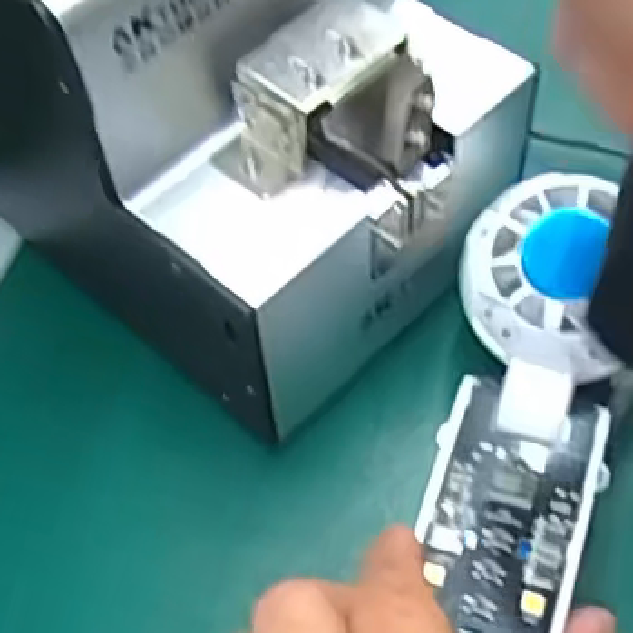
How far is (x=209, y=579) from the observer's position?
31.6cm

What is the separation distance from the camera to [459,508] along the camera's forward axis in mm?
291

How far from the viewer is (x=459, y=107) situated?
0.34m

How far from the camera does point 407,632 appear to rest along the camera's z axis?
0.744 ft

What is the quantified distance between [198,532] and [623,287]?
0.519 feet

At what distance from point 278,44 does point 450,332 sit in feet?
0.37

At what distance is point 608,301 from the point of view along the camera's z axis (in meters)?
0.23

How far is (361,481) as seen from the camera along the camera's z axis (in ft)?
1.06

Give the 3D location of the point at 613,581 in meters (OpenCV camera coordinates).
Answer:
(0.087, 0.078, 0.296)

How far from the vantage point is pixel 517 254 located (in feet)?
0.99

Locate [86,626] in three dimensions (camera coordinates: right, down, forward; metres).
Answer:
(-0.071, 0.095, 0.310)

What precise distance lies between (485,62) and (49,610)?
21.9cm

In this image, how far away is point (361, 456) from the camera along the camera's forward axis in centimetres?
32.5

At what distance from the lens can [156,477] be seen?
327mm

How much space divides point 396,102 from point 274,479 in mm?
124

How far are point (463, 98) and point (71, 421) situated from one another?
6.60 inches

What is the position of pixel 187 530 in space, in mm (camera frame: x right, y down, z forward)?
(-41, 68, 322)
